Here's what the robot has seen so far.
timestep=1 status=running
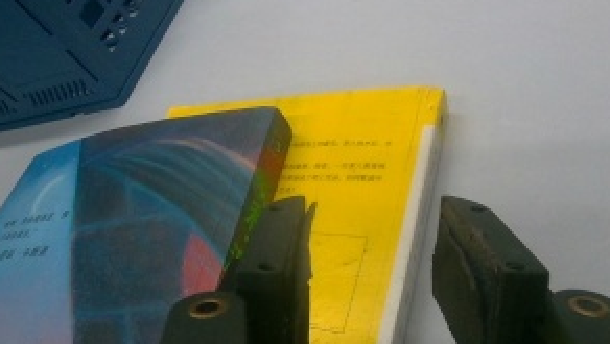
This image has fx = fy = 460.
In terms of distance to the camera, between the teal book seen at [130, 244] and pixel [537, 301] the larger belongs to the teal book seen at [130, 244].
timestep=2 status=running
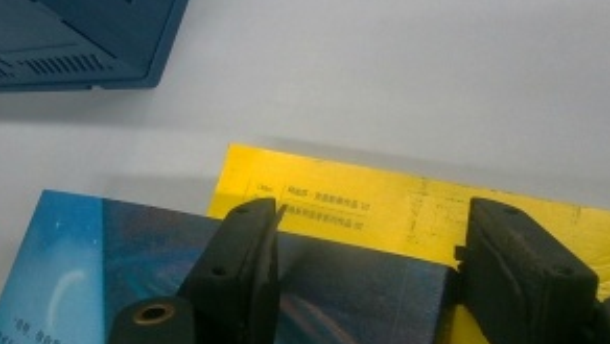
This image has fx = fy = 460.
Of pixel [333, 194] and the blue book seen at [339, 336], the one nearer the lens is the blue book seen at [339, 336].
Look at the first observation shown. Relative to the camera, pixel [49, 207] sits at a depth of 8 in.
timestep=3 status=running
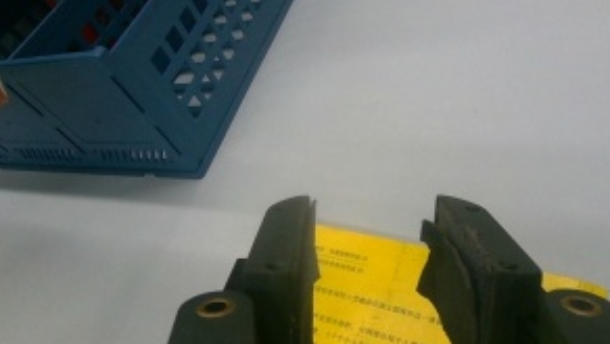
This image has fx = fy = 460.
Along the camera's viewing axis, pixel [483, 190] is 8 in out.
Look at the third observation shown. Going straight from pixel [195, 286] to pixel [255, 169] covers 3 in.
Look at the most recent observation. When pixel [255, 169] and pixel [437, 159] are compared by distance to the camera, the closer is pixel [437, 159].
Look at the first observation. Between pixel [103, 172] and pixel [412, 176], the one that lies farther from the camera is pixel [103, 172].
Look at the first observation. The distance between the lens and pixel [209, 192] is 7 in.
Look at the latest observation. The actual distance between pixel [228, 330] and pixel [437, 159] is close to 7 in.
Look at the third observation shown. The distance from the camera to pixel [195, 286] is 9 in.
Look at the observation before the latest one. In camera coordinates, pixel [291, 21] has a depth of 7 in.
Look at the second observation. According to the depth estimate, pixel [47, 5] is 7 in from the camera.
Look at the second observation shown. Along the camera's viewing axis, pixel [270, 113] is 7 in out.
